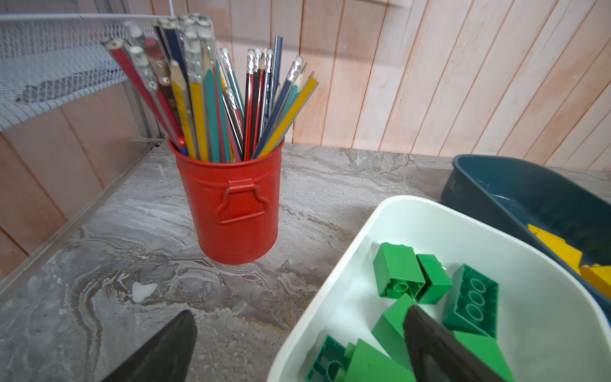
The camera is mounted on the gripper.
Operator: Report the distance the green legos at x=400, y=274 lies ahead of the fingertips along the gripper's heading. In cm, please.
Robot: That'd be 8.1 cm.
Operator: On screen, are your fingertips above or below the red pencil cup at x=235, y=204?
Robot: In the camera image, the fingertips are below the red pencil cup at x=235, y=204.
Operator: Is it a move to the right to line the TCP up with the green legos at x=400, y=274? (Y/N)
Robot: Y.
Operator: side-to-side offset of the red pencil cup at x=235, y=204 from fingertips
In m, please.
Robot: That's 0.050 m left.
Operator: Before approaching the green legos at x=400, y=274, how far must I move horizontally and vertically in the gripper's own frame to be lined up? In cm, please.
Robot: It's 9.4 cm right and 5.8 cm down in the gripper's frame.
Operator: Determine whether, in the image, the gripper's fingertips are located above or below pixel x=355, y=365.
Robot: The gripper's fingertips appear above pixel x=355, y=365 in the image.
